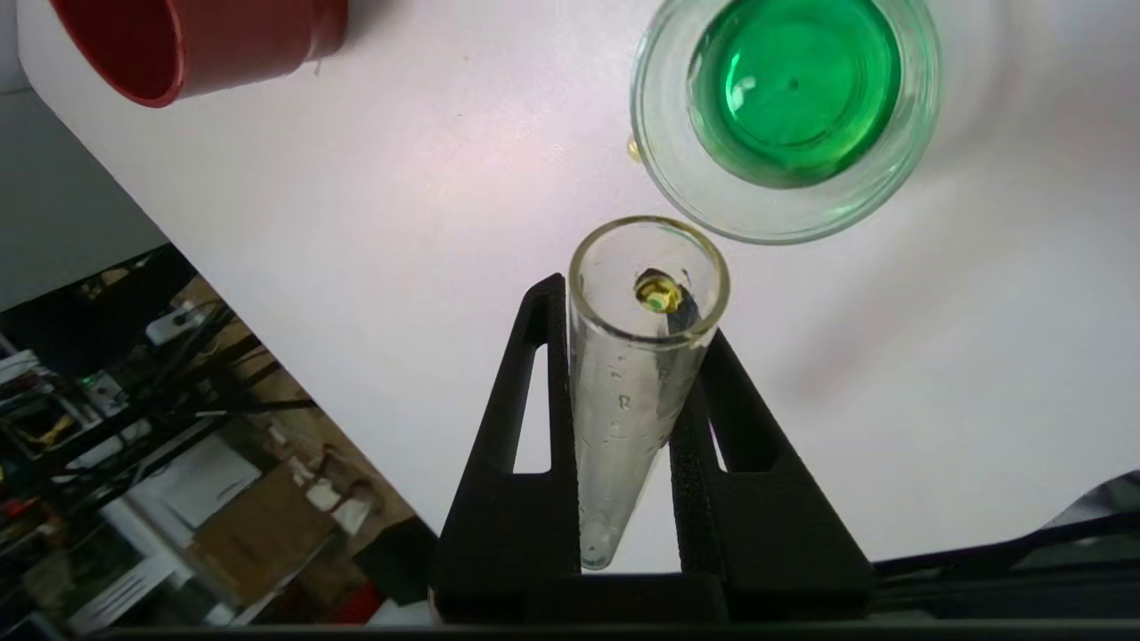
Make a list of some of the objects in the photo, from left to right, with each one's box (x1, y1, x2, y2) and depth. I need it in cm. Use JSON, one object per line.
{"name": "red cup", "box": [52, 0, 347, 108], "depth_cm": 25.5}
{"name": "cardboard box", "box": [190, 465, 336, 604], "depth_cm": 216.9}
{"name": "clear glass bowl", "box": [631, 0, 940, 245], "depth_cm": 20.5}

